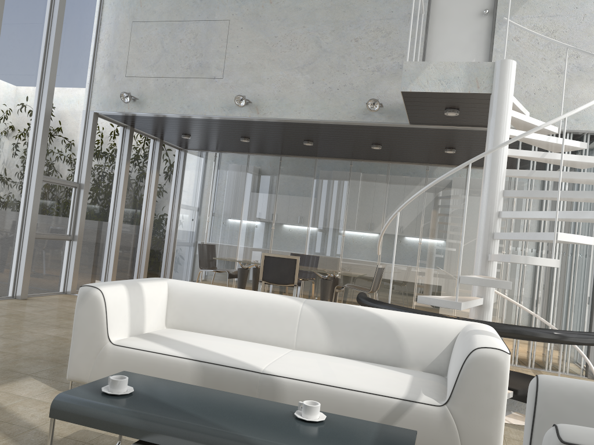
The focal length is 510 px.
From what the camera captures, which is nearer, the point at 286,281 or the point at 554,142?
the point at 554,142

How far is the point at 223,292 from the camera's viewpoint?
3.81m

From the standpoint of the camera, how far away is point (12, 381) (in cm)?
338

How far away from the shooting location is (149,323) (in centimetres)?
364

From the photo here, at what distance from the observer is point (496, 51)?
603cm

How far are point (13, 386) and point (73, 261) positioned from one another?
4435 mm

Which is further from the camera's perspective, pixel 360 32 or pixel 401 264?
pixel 401 264

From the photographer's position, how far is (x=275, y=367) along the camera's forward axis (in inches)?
117

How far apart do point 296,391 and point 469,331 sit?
3.66ft

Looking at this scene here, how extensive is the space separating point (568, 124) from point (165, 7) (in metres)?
5.50

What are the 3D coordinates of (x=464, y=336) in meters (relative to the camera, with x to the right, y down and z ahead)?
(1.00, 0.68, 3.08)

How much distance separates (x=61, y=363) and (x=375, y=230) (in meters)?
6.09

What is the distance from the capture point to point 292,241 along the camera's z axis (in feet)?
31.0

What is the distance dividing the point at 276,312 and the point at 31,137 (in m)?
4.75

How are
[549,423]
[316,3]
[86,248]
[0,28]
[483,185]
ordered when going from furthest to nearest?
[86,248]
[316,3]
[0,28]
[483,185]
[549,423]

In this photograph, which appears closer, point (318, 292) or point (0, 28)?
point (0, 28)

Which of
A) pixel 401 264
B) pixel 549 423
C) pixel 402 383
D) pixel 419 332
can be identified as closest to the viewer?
pixel 549 423

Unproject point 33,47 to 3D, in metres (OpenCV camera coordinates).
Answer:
(-3.33, -2.22, 6.51)

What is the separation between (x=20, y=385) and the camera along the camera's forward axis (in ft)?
10.9

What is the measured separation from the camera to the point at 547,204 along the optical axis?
228 inches

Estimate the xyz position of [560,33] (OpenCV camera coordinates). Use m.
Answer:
(2.99, -2.15, 5.84)

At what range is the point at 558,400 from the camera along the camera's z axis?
1920 millimetres

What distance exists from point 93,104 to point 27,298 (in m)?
2.90
